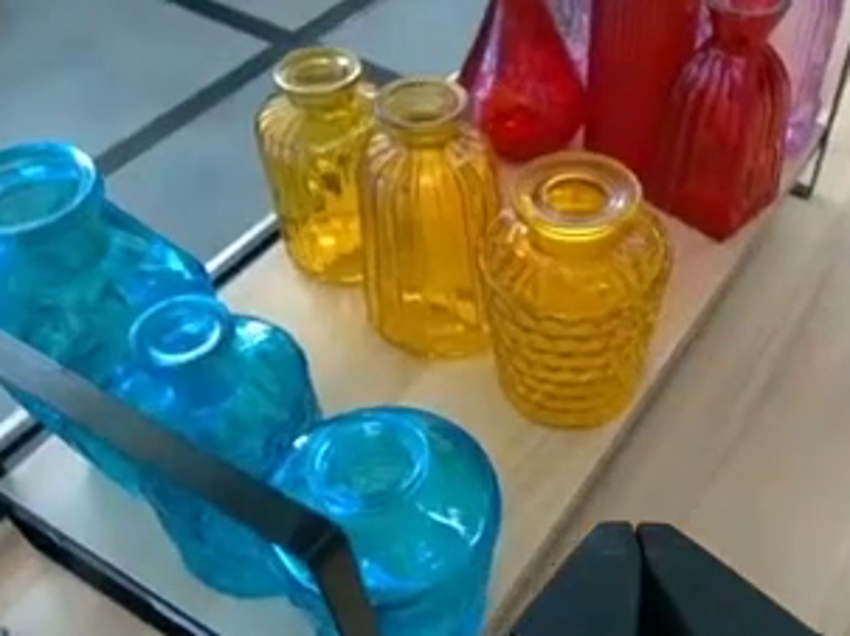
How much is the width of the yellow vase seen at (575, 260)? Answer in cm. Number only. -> 6.5
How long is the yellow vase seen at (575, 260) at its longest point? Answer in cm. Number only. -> 10.6
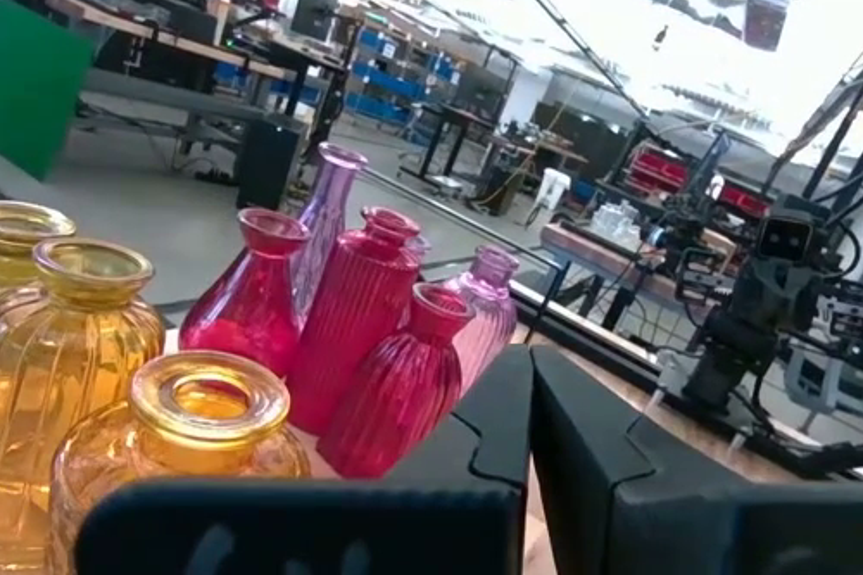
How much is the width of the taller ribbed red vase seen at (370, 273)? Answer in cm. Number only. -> 4.5
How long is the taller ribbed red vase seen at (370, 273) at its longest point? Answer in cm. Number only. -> 13.5
